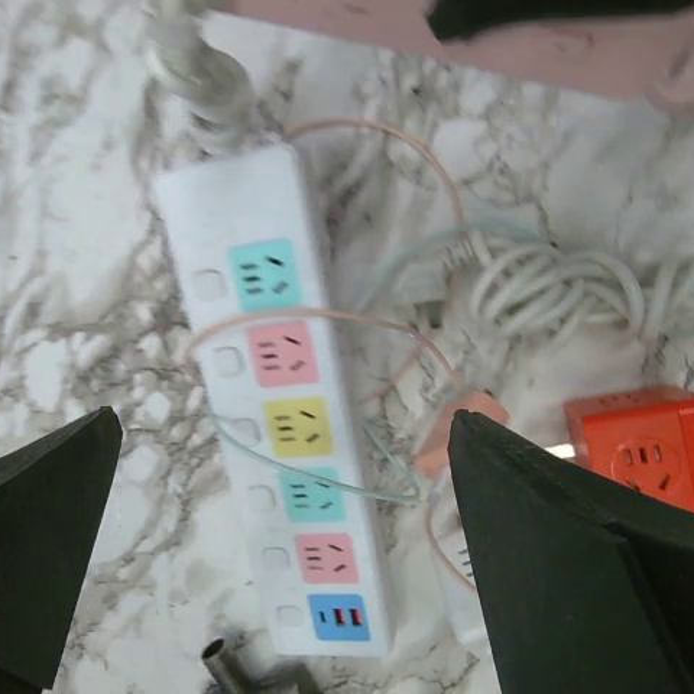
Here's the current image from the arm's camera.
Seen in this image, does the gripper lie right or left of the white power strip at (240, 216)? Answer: right
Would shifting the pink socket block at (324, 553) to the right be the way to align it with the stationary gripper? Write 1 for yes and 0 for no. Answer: 0
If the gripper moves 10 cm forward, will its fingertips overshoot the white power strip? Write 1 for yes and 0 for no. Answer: 0
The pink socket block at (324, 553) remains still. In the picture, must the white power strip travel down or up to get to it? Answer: down
